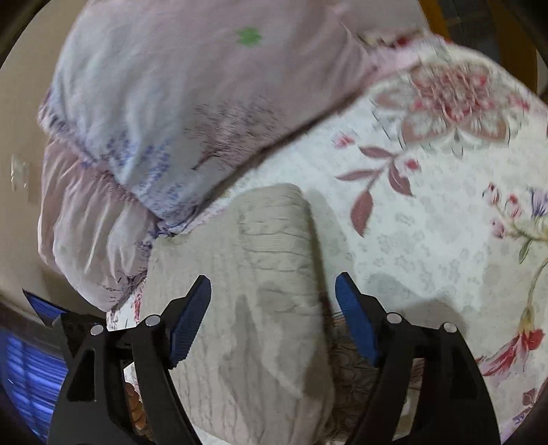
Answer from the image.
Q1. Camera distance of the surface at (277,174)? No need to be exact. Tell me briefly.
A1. 23 cm.

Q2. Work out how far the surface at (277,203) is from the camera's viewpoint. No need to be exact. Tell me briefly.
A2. Its depth is about 16 cm.

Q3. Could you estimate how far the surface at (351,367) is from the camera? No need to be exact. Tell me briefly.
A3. That's 11 cm.

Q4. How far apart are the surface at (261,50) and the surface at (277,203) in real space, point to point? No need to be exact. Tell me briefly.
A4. I'd say 14 cm.

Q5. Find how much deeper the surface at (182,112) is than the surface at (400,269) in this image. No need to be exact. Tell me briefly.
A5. Estimated 7 cm.

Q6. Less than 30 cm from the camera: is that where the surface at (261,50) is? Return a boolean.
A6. true

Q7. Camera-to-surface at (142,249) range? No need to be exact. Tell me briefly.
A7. Looks like 32 cm.

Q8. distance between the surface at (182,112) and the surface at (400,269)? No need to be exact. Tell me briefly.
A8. About 24 cm.

